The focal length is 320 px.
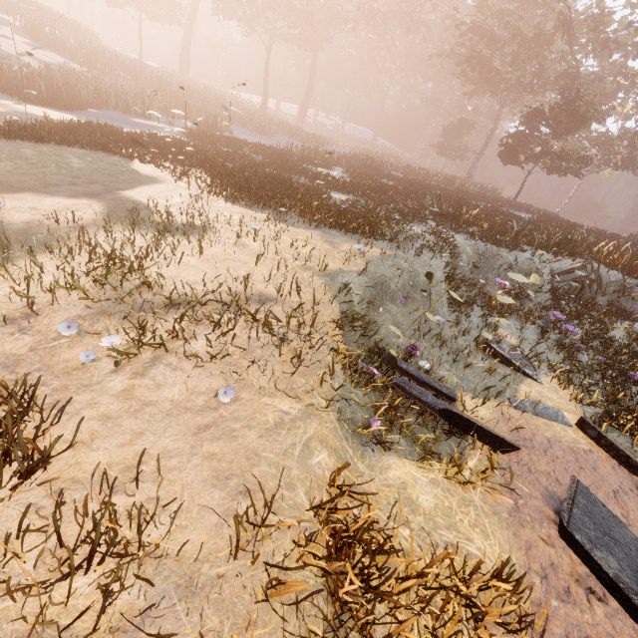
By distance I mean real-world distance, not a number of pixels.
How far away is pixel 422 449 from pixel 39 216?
8278mm

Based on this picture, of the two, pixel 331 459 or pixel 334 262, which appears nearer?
pixel 331 459

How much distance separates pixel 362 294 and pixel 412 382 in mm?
1975

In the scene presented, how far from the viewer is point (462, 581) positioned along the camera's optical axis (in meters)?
2.84

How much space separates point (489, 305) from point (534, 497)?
6306 millimetres

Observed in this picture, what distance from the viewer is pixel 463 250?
11680 millimetres

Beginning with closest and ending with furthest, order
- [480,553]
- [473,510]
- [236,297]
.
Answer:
[480,553] → [473,510] → [236,297]

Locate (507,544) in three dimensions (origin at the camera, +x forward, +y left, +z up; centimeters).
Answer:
(351, -208, -249)

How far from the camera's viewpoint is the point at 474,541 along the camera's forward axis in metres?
3.45

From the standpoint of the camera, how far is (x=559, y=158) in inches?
968

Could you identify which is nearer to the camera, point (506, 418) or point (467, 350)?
point (506, 418)

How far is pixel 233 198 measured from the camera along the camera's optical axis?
890 centimetres

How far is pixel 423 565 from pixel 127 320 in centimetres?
462

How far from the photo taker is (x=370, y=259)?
7.35m

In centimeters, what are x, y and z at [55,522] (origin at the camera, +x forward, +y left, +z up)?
(222, 184, -142)

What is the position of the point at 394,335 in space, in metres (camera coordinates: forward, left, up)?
(6.90, -1.63, -0.36)

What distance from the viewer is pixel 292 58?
6981cm

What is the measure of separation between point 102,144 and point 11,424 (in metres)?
10.6

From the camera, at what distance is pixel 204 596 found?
7.64ft

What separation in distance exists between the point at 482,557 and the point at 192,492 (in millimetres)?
3035

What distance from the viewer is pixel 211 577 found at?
2.43 m

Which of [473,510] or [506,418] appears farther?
[506,418]

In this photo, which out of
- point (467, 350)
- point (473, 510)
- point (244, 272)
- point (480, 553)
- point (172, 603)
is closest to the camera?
point (172, 603)
